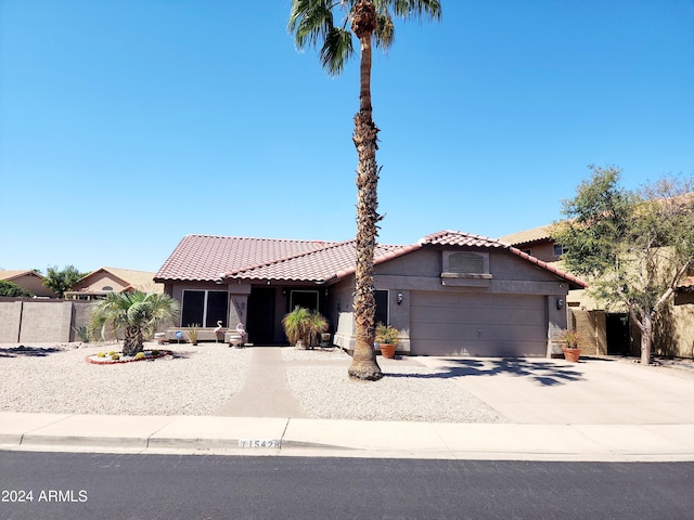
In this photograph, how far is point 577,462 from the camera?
6703 millimetres

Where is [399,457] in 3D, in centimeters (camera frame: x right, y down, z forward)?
(75, 283, 663)

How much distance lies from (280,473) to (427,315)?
1123 centimetres

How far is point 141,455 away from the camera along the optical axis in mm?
6473

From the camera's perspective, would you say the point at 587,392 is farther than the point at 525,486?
Yes

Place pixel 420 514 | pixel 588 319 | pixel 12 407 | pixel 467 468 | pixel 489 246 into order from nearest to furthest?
pixel 420 514 < pixel 467 468 < pixel 12 407 < pixel 489 246 < pixel 588 319

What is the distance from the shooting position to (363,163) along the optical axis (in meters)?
11.8

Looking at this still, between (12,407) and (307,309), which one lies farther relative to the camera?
(307,309)

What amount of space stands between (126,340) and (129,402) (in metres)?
5.47

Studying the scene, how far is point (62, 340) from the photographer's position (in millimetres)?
20922

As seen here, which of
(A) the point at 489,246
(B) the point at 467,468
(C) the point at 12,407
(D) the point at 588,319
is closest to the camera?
(B) the point at 467,468

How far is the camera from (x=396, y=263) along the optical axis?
53.5 feet

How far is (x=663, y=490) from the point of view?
18.5ft

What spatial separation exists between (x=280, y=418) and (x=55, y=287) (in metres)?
52.3

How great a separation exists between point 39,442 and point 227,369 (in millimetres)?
5866

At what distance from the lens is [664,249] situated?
17.7 metres

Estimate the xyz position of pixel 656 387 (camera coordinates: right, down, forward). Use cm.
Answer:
(819, 337, 1226)

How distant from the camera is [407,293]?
1619cm

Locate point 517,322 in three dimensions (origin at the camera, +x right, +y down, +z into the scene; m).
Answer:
(6.22, 2.27, 16.88)

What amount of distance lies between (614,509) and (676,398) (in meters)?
7.83

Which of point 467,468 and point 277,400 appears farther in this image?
point 277,400

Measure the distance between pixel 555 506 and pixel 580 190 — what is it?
16.2m

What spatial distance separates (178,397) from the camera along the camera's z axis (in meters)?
9.61
